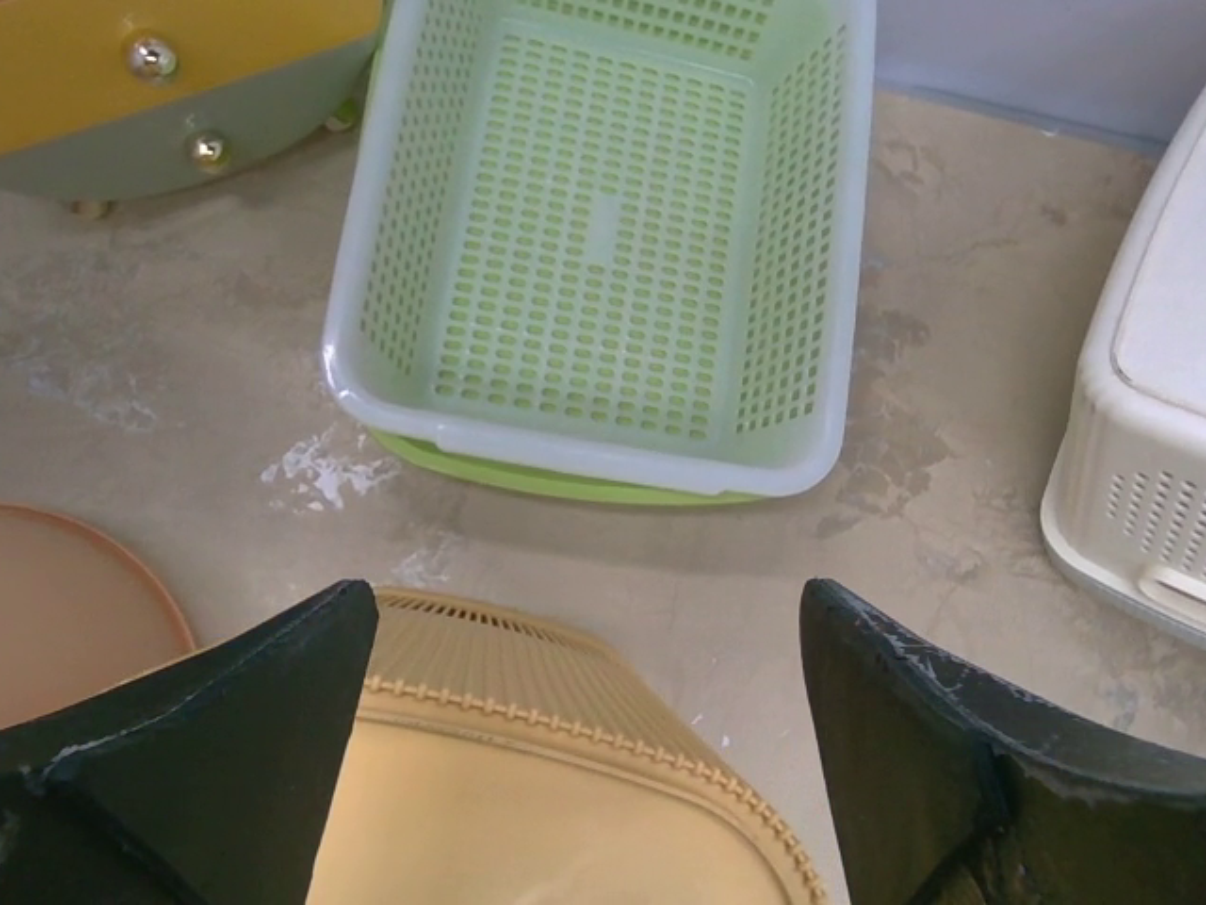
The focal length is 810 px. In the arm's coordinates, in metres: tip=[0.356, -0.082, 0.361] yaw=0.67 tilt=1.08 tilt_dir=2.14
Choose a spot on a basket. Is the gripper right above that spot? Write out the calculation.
Basket: at (594, 287)
Spot straight below the gripper: (506, 630)
Error right in the picture ≈ 0.047 m
Error up in the picture ≈ 0.217 m
Picture right, in the arm's axes = (cos(yaw), sin(yaw)) = (cos(0.67), sin(0.67)) = (0.784, 0.621)
Picture up, in the arm's axes = (-sin(yaw), cos(yaw)) = (-0.621, 0.784)
Move = error right × picture right + error up × picture up = 0.047 × (0.784, 0.621) + 0.217 × (-0.621, 0.784) = (-0.098, 0.199) m
New position = tip + move = (0.356, -0.082) + (-0.098, 0.199) = (0.258, 0.117) m
Distance to move = √((-0.098)² + 0.199²) = 0.222 m
Lined up (within 0.02 m)? 0.222 ≥ 0.02, so no
